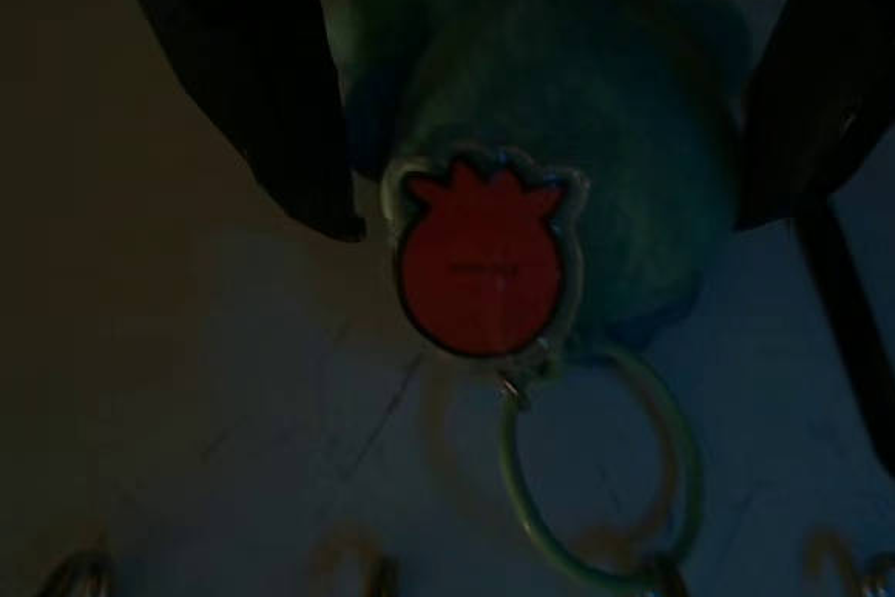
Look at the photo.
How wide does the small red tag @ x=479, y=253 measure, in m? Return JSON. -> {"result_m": 0.020}
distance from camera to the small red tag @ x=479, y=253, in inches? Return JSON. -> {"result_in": 3.0}
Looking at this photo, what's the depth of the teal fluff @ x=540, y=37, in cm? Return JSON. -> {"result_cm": 9.0}
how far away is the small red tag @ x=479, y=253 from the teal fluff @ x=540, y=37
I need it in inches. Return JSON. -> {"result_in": 1.4}
